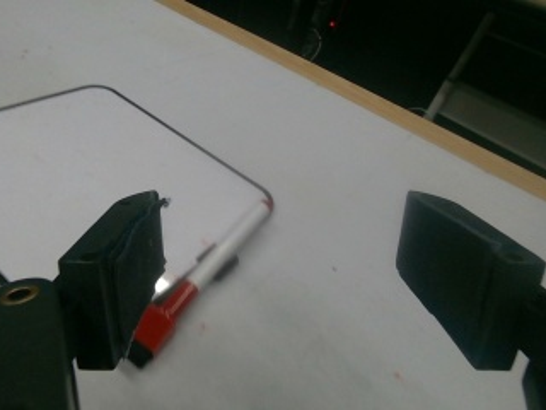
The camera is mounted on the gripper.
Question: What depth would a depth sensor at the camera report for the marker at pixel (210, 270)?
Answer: 20.7 cm, roughly.

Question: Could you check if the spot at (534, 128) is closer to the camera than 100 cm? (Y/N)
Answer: N

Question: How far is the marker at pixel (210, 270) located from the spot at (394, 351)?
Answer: approx 10.9 cm

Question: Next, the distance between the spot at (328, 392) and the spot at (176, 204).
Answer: approx 14.0 cm

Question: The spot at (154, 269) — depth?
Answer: Around 9.1 cm.

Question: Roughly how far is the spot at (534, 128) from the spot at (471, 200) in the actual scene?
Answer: Approximately 134.0 cm.

